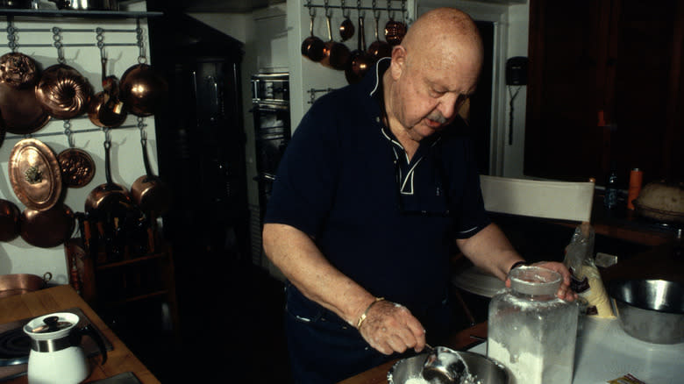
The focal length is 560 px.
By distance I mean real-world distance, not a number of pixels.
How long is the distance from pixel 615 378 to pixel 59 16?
9.48 feet

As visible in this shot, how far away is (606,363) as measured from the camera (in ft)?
4.02

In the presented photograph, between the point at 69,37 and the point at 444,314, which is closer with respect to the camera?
the point at 444,314

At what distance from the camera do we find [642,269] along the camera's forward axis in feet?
6.27

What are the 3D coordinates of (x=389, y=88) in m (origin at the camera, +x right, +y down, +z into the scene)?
(0.12, -0.26, 1.41)

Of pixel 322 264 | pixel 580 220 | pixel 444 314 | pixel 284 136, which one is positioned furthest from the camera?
pixel 284 136

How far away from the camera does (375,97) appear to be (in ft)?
4.60

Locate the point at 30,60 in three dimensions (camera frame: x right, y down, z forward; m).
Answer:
(-1.58, -0.67, 2.83)

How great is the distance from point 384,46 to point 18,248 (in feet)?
8.00

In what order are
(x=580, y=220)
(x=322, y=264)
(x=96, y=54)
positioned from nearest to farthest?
(x=322, y=264) < (x=580, y=220) < (x=96, y=54)

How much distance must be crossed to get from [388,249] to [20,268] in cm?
249

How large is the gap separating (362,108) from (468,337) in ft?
2.08

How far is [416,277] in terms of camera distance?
142cm

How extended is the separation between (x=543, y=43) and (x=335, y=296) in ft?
11.5

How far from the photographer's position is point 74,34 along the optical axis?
2.99 m

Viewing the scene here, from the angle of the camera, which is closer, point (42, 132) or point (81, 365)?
point (81, 365)

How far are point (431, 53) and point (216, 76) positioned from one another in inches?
149

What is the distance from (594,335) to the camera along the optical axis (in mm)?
1359

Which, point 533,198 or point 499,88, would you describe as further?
point 499,88

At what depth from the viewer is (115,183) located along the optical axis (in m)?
3.20

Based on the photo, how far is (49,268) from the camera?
3.11 meters

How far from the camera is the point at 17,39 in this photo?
2840 mm

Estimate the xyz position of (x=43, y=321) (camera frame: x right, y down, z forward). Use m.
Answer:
(-0.74, 0.32, 1.38)
